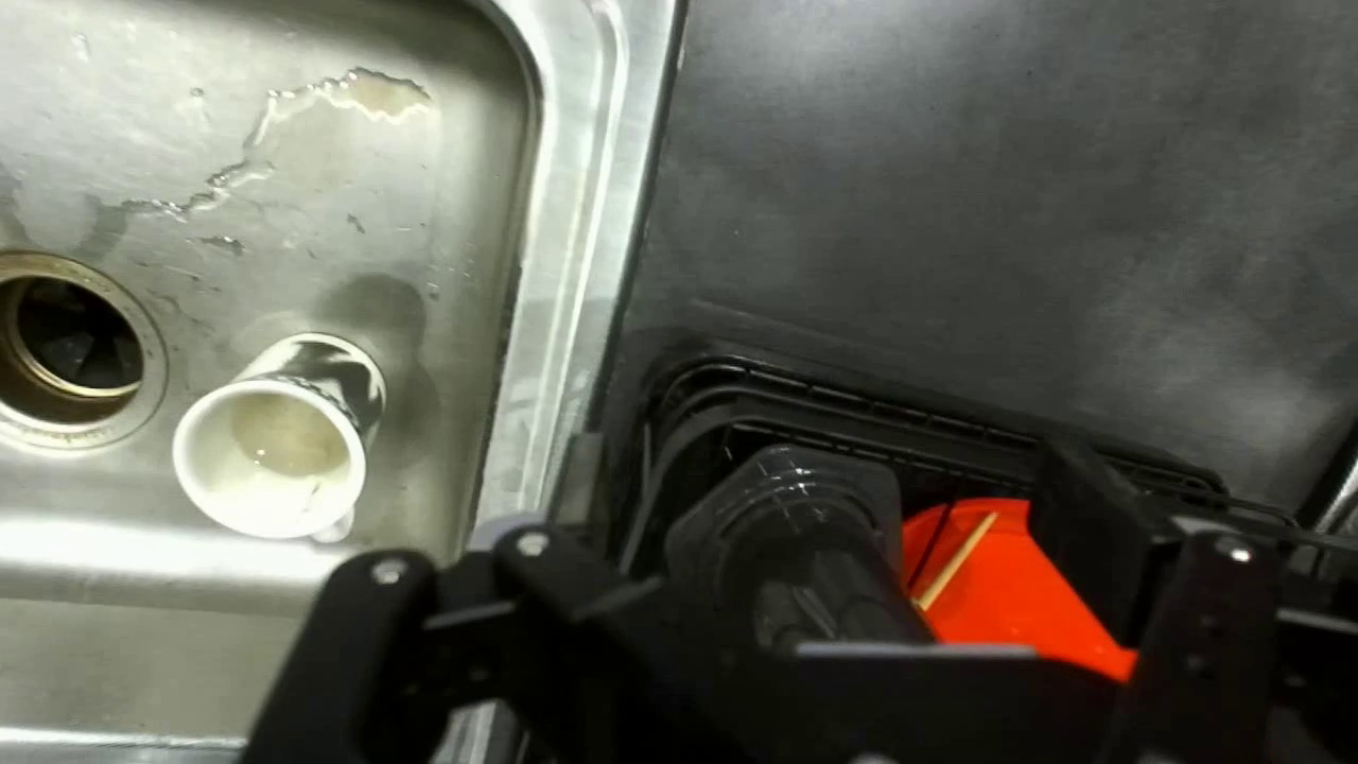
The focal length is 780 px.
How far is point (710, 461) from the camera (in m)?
0.295
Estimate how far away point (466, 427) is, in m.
0.467
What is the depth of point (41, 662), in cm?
41.2
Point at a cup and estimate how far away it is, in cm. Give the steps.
Position in the image: (276, 433)
Edge pixels: (248, 534), (304, 333)
Span in pixels = √((304 − 248)² + (534 − 333)²) = 209 px
Physical span ≈ 11.0 cm
Depth = focal length × physical span ÷ span in pixels = 780 × 11.0 ÷ 209 = 41.1 cm
